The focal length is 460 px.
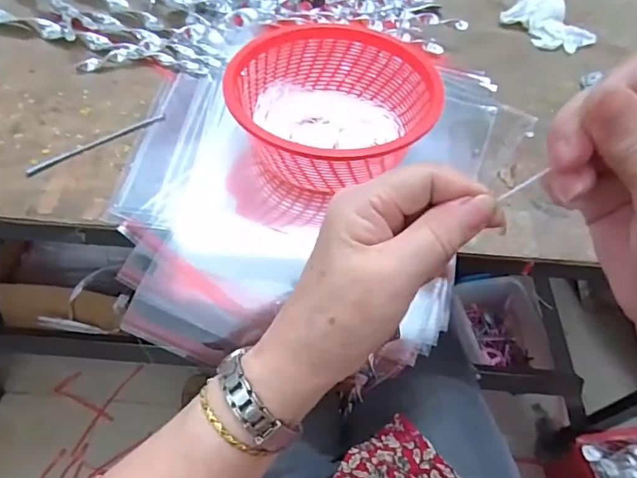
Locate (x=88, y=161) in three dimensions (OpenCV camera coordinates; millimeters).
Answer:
(-220, -75, 438)

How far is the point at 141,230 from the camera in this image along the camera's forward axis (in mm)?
386

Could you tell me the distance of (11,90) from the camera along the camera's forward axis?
1.621 ft

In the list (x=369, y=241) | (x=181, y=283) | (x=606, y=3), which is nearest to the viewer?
(x=369, y=241)

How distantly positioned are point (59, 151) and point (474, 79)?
46.3 centimetres

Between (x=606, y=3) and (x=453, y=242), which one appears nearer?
(x=453, y=242)

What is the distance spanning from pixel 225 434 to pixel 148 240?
218 millimetres

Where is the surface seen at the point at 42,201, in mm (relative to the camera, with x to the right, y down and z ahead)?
(-246, -33, 407)

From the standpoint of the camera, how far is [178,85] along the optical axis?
512 millimetres

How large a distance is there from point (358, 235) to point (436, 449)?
29.1cm

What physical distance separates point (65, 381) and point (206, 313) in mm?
828

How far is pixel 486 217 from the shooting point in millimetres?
213

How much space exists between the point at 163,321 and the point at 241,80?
0.224 m

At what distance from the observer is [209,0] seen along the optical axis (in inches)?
22.42

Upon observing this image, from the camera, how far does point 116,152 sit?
446 mm

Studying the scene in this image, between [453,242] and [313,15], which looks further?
[313,15]

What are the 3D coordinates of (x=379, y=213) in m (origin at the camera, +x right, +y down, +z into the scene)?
(0.027, -0.011, 0.209)

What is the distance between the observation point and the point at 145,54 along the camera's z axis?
52.6cm

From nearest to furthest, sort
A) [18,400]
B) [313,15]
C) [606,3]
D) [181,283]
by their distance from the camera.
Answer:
[181,283] → [313,15] → [606,3] → [18,400]

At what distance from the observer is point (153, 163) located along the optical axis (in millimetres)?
437

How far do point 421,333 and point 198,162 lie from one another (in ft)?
0.851

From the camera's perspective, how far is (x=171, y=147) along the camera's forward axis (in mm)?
450

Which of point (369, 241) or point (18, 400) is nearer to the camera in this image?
point (369, 241)
